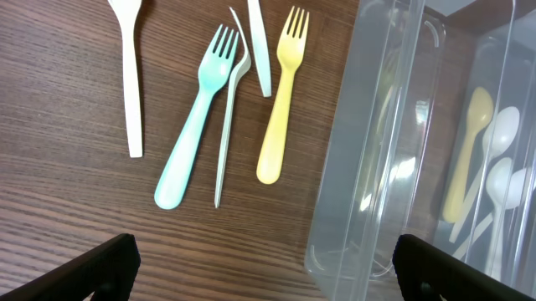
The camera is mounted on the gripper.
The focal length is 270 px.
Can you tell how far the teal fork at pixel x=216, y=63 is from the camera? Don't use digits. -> Nine inches.
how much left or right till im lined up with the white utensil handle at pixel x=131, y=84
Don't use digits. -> Four inches to the left.
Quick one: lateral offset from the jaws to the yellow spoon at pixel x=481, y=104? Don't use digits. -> Ten inches to the right.
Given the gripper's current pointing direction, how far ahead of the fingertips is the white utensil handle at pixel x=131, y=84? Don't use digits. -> Six inches.
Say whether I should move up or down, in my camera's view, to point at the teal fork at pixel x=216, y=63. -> Up.
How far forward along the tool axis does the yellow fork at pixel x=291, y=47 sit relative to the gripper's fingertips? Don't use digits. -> Eight inches.
